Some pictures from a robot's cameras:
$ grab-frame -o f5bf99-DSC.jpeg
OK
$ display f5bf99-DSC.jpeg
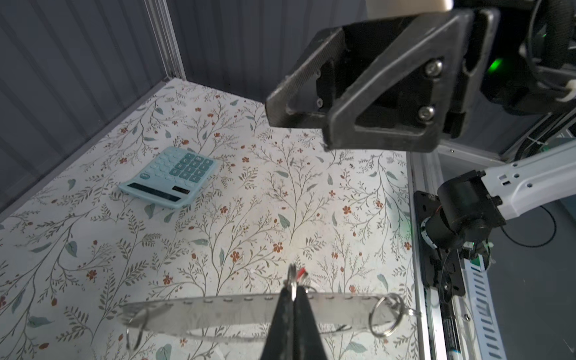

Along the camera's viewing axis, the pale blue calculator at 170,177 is 443 millimetres out.
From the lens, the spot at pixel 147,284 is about 355 millimetres away.
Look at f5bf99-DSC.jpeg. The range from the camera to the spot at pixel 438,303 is 380 millimetres.
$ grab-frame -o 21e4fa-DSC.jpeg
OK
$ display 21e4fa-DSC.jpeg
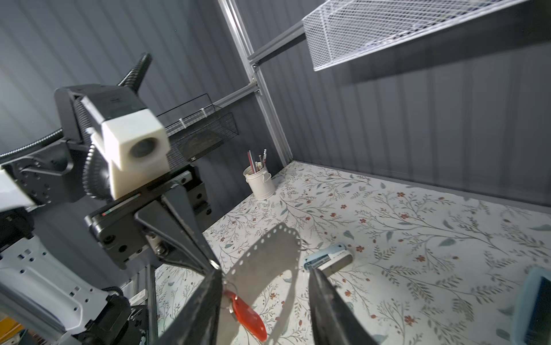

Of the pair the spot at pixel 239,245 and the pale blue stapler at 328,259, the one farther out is the spot at pixel 239,245.
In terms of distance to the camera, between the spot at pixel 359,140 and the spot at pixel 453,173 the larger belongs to the spot at pixel 359,140.
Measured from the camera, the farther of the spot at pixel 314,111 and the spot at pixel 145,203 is the spot at pixel 314,111.
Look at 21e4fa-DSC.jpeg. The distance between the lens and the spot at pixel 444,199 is 447 millimetres.
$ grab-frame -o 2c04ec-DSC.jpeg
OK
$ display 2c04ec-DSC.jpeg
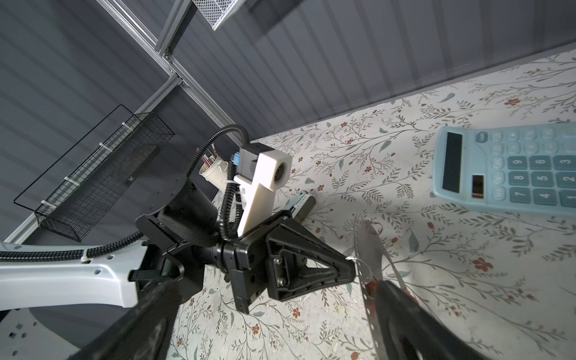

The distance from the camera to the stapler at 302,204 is 428 millimetres.
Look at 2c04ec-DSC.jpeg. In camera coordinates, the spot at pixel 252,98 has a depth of 755 millimetres.
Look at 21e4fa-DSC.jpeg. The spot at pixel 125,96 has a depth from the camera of 135 millimetres.
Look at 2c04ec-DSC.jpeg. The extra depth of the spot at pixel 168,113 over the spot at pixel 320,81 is 210 millimetres.
